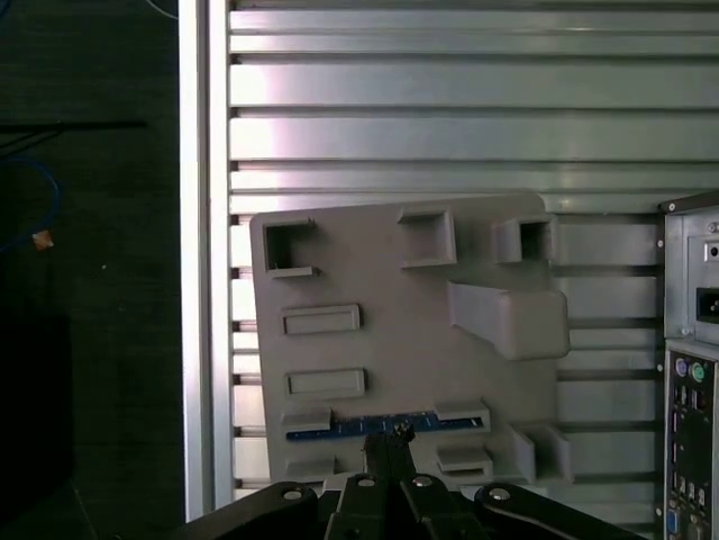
**Question:** Along the viewing direction, how far away is the grey moulded block located at (393,326), in millimeters?
**Answer:** about 326 mm

